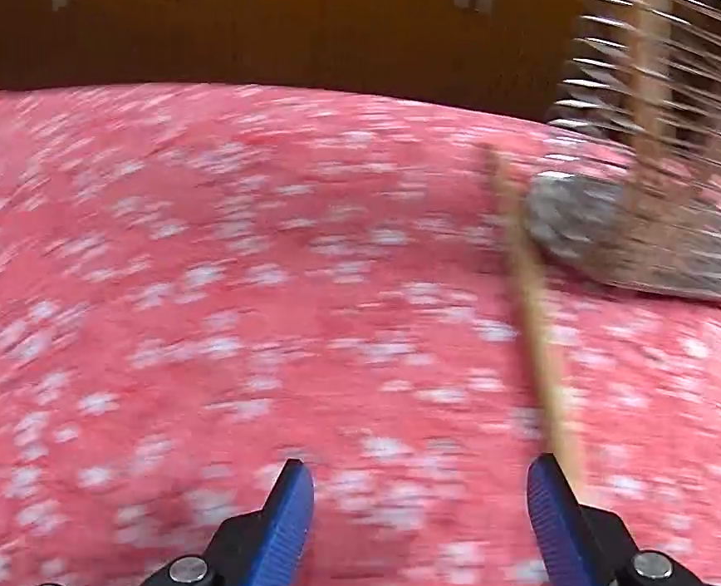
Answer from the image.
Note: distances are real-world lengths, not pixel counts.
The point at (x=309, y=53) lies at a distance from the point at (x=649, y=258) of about 49 inches.
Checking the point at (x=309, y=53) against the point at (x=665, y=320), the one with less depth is the point at (x=665, y=320).
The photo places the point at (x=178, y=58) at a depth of 50 inches.
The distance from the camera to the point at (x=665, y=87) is 6 inches.
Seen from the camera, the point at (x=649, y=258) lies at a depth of 8 inches.
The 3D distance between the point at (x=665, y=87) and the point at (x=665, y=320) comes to 4 inches.
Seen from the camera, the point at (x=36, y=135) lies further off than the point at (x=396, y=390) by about 4 inches.
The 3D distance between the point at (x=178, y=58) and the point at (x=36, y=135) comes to 47 inches.
